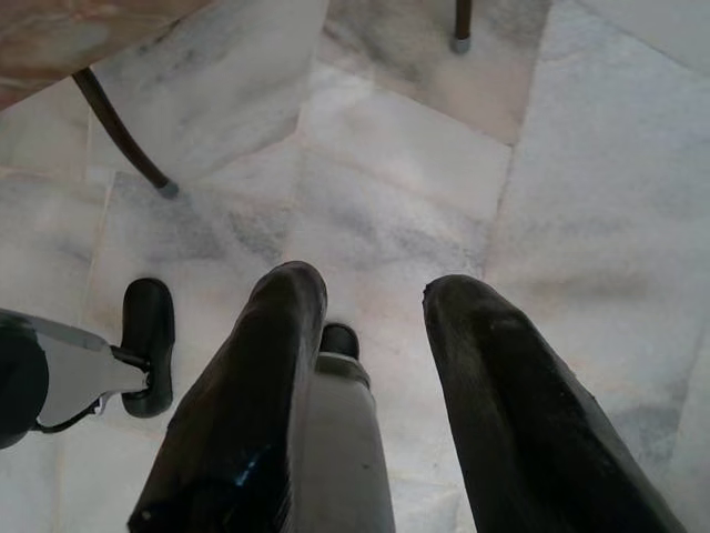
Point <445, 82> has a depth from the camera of 64.8 cm.
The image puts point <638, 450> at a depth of 64.7 cm.
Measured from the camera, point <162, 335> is 62.4 cm away.
